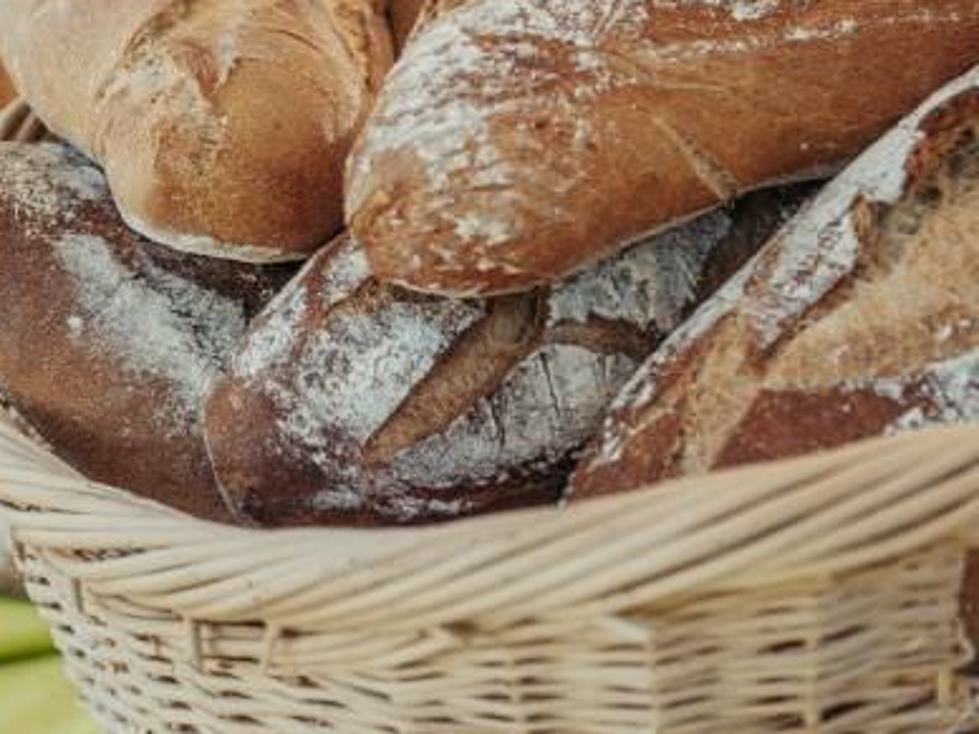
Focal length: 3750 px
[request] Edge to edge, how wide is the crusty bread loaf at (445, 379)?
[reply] ~11.0 cm
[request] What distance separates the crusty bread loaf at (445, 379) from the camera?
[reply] ~136.5 cm
